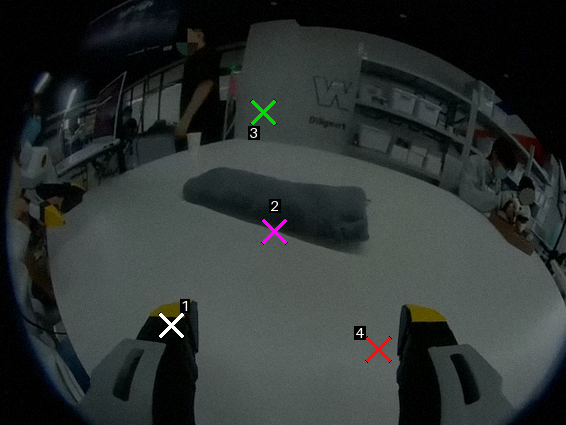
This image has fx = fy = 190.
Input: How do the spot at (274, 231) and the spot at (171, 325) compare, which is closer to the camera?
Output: the spot at (171, 325)
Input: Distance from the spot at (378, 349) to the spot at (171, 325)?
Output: 18 cm
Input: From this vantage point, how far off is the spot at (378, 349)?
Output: 14 cm
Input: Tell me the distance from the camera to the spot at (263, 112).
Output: 240 cm
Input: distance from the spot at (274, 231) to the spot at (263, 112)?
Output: 268 cm
